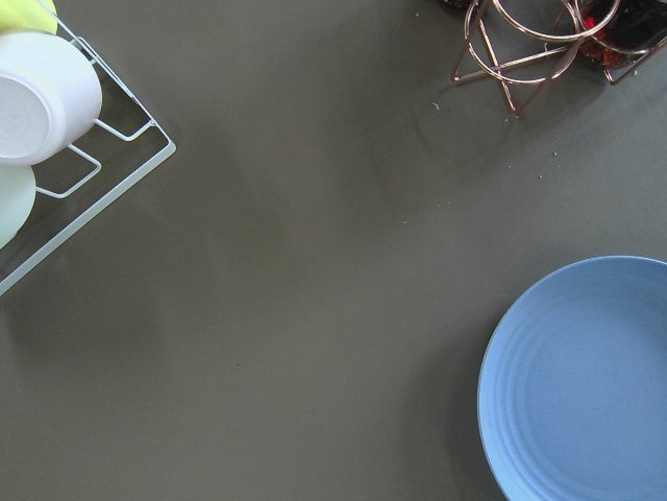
**Camera distance of the point at (601, 402)? Roughly is fine.**
It's 38 centimeters away.

**What distance separates the point at (493, 208) from the camera? Roughly is fine.**
Around 40 centimeters.

**What's the camera's distance to the point at (161, 324)? Roughly is fine.**
Roughly 40 centimeters from the viewpoint.

